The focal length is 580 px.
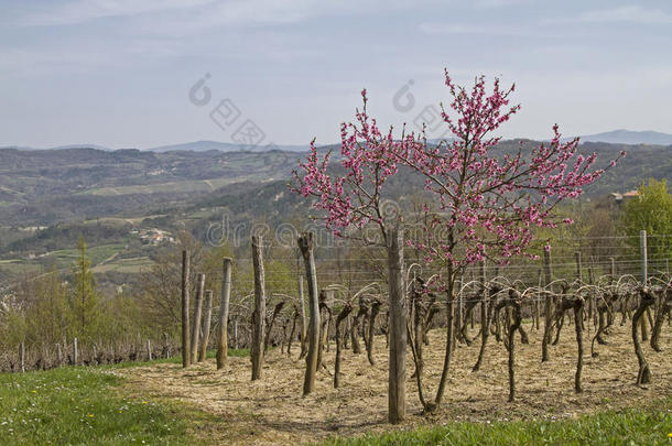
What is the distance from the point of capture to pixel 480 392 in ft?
27.3

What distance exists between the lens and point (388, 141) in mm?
8516

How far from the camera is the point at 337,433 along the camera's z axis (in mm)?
6762

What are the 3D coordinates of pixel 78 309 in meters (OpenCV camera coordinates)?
(-17.02, 5.76, 38.53)

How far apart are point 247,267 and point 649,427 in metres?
36.7

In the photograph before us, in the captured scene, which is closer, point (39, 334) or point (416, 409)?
point (416, 409)

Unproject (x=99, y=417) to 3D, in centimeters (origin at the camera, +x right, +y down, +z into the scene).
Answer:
(-300, 247, 739)

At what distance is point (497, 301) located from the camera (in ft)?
30.7

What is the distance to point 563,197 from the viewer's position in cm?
790

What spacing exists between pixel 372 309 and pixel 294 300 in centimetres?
285

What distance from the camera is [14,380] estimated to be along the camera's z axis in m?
10.8

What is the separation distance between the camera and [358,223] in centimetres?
870

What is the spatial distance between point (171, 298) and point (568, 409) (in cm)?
3076

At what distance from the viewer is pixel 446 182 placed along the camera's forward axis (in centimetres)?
827

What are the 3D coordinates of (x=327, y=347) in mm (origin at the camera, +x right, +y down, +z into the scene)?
(-185, 2791, 13055)

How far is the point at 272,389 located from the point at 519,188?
497 centimetres

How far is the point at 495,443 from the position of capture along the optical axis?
514 centimetres

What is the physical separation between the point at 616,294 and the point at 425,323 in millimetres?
3435

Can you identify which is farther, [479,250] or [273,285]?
[273,285]

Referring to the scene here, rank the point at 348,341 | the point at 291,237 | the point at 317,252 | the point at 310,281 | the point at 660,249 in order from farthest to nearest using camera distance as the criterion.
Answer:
the point at 317,252 → the point at 291,237 → the point at 660,249 → the point at 348,341 → the point at 310,281

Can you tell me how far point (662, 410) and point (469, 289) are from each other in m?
9.55

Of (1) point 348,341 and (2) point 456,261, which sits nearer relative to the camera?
(2) point 456,261

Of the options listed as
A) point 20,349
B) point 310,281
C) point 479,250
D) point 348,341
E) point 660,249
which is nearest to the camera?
point 479,250
